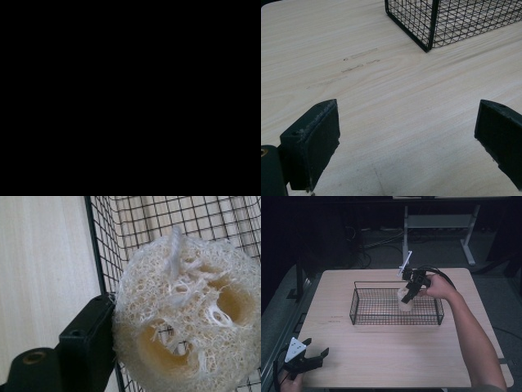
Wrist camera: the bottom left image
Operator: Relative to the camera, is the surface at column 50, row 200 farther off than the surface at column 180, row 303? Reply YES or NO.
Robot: YES.
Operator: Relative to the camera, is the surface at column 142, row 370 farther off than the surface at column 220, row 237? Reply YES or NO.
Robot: NO.
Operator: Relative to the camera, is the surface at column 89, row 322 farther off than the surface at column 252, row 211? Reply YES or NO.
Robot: NO.
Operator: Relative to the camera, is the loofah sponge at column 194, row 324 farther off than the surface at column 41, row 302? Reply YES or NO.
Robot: NO.
